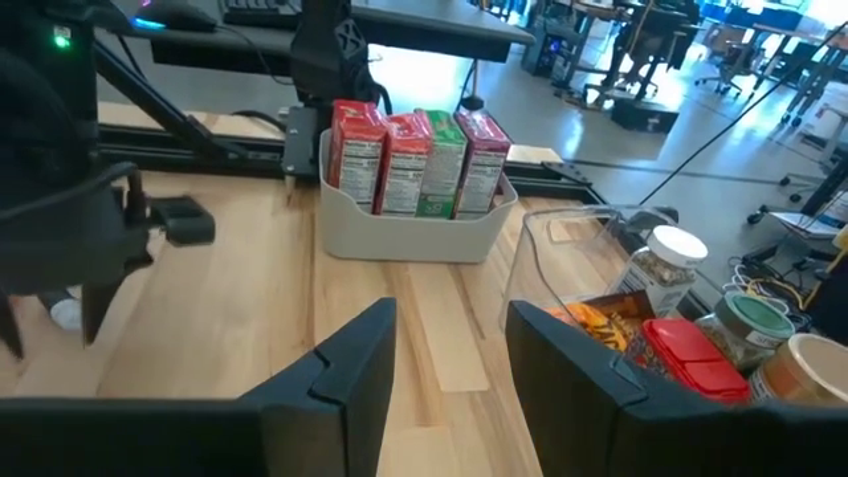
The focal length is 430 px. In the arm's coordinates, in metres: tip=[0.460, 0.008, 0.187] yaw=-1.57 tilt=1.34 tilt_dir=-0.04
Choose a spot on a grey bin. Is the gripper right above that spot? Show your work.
Grey bin: pixel (411, 236)
Where the gripper would land: below the picture
Error right in the picture ≈ 0.007 m
Error up in the picture ≈ 0.272 m
Picture right, in the arm's axes = (cos(yaw), sin(yaw)) = (cos(-1.57), sin(-1.57)) = (0.001, -1.000)
Picture up, in the arm's axes = (-sin(yaw), cos(yaw)) = (1.000, 0.001)
Move = error right · picture right + error up · picture up = 0.007 · (0.001, -1.000) + 0.272 · (1.000, 0.001) = (0.272, -0.007) m
Goal = tip + move = (0.460, 0.008) + (0.272, -0.007) = (0.732, 0.001) m
Length of the move = √(0.272² + (-0.007)²) = 0.272 m
Lined up (within 0.02 m)? 0.272 ≥ 0.02, so no
